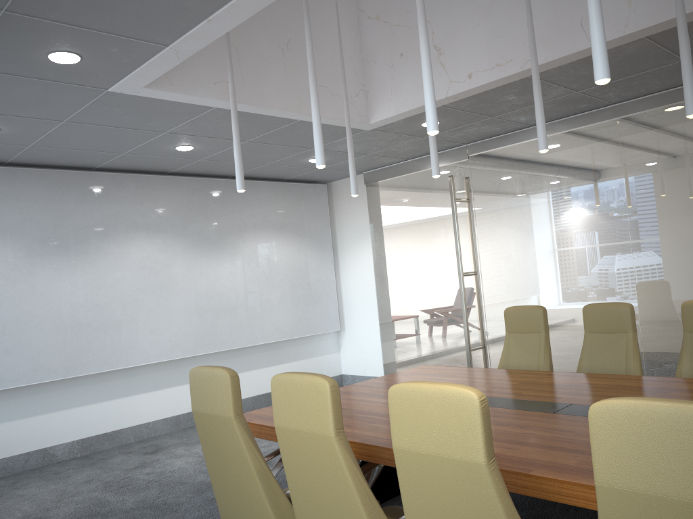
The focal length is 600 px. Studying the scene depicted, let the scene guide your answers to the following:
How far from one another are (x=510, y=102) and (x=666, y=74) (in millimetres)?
1468

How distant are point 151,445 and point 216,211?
326cm

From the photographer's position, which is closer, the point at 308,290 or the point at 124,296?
the point at 124,296

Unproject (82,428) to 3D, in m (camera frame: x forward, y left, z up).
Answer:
(7.28, 3.20, -2.05)

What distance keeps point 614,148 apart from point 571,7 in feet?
7.90

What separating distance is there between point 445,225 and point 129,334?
4.50 meters

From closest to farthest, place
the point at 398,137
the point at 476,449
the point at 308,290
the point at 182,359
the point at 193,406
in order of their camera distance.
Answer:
the point at 476,449 → the point at 193,406 → the point at 398,137 → the point at 182,359 → the point at 308,290

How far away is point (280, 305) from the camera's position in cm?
925

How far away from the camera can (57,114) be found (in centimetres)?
527

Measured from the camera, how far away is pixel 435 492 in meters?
2.28

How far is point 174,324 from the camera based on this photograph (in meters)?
8.01

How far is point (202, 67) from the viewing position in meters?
5.16

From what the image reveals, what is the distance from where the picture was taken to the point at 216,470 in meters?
3.51

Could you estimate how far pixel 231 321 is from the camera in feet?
28.3

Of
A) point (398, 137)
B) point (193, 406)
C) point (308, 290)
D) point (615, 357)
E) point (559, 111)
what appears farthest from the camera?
point (308, 290)

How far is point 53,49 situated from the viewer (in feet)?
12.9

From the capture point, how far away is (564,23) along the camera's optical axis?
495 cm

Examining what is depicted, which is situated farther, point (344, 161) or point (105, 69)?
point (344, 161)

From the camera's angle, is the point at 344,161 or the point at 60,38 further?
the point at 344,161

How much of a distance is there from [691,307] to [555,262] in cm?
270

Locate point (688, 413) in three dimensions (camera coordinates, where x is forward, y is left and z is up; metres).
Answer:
(1.60, -0.91, -0.41)

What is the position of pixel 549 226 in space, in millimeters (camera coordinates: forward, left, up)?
(7432, -2510, 415)

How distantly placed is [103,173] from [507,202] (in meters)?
5.17
